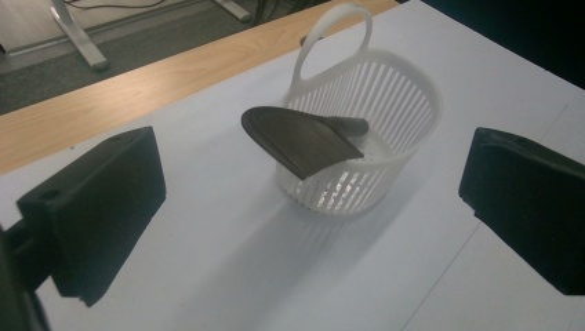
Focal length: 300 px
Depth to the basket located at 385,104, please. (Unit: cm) 29 cm or so.
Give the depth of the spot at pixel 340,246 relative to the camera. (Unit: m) It's roughly 0.25 m from the lens.
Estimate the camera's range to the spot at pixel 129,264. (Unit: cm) Roughly 22 cm.
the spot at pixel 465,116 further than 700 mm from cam no
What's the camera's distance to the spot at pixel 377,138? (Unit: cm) Depth: 32 cm.
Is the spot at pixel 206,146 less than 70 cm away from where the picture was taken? yes
